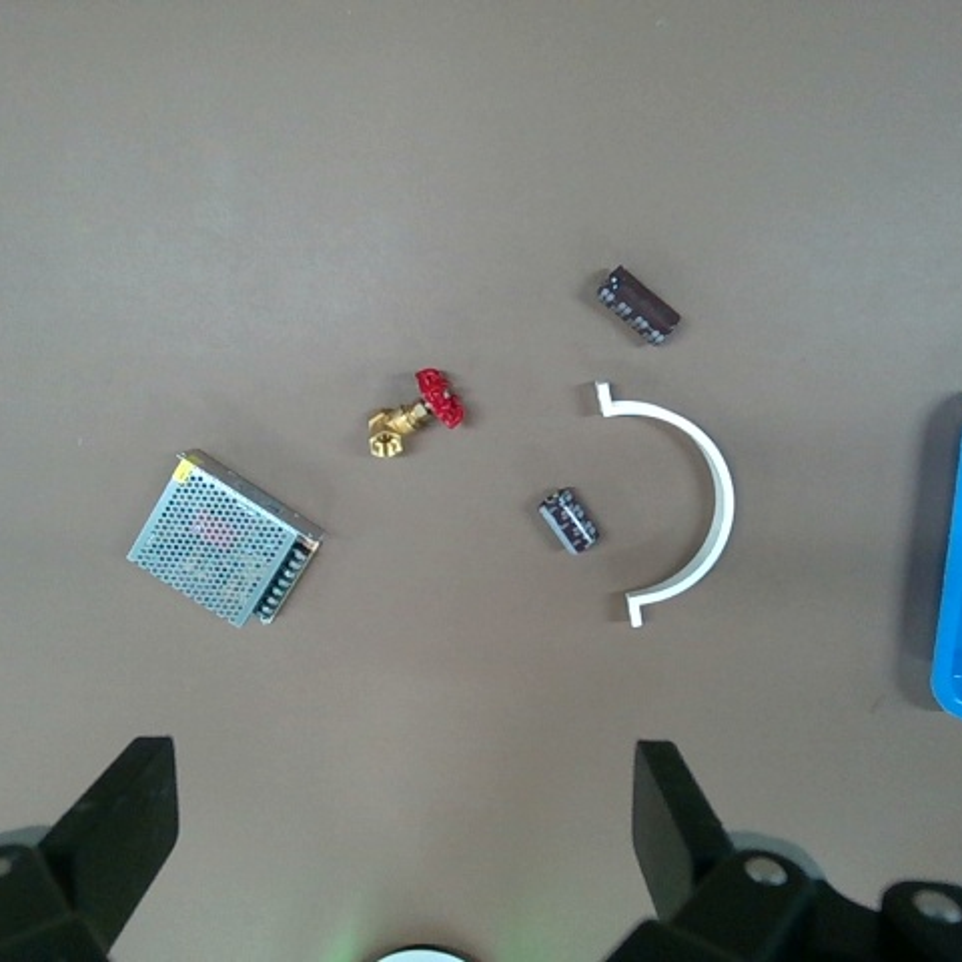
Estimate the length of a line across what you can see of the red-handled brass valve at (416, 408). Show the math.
Actual span ≈ 7.5 cm
Edge pixels: (368, 432), (451, 392)
Span in the image = sqrt((451 - 368)^2 + (432 - 392)^2) = 92 px
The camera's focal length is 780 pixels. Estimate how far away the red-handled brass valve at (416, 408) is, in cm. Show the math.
Depth = focal length * actual span / span in the image = 780 * 7.5 / 92 = 63.6 cm
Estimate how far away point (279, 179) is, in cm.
60.4
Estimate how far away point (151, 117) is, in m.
0.601
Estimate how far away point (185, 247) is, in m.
0.618
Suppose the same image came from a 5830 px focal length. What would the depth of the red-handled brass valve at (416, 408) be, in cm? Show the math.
Depth = focal length * actual span / span in the image = 5830 * 7.5 / 92 = 475.3 cm
